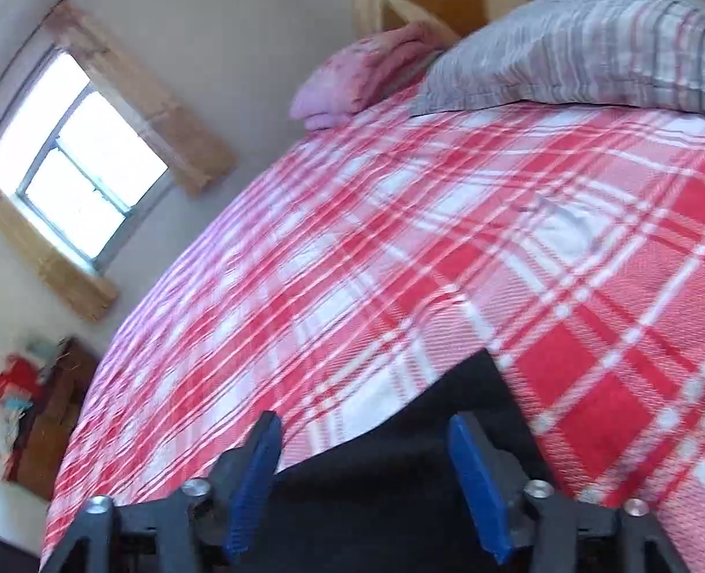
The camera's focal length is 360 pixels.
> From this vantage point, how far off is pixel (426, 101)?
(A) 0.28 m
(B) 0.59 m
(B)
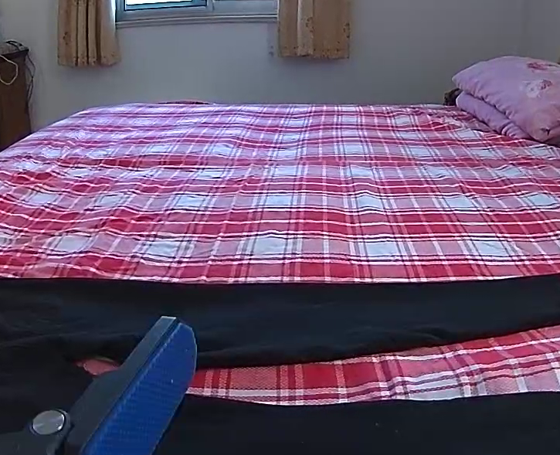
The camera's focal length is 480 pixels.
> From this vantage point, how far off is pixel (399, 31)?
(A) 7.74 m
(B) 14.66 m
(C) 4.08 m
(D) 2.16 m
(D)
